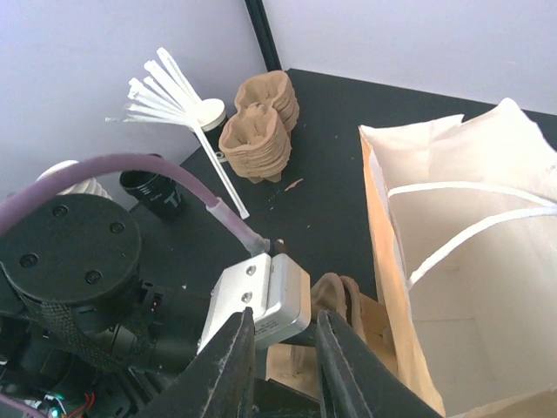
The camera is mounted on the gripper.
If you measured straight from the spot at pixel (x=302, y=118) to the spot at pixel (x=256, y=92) with a ruler, what would you get? Roughly is fine. Tell me briefly.
Answer: About 12 centimetres.
How far from the camera would you say the spot at pixel (x=302, y=118) is? Roughly is fine. Tell me briefly.
Answer: About 75 centimetres from the camera.
Determine whether the spot at pixel (x=256, y=92) or the spot at pixel (x=201, y=147) is closer to the camera. Answer in a sentence.
Answer: The spot at pixel (x=256, y=92) is nearer.
Can you tell me whether the spot at pixel (x=289, y=34) or the spot at pixel (x=491, y=341) is closer to the camera? Answer in a sentence.
Answer: It's the spot at pixel (x=491, y=341).
